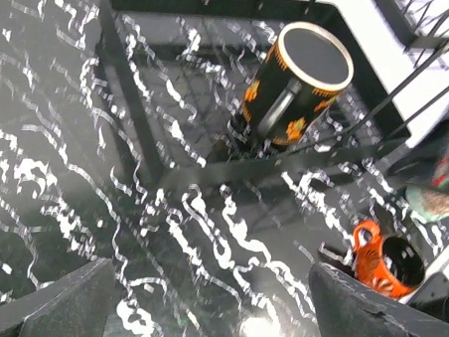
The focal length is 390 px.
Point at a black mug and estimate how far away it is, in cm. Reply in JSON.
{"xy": [307, 68], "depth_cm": 44.8}
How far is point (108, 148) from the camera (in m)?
0.47
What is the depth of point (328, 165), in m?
0.57
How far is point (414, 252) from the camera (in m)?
0.51
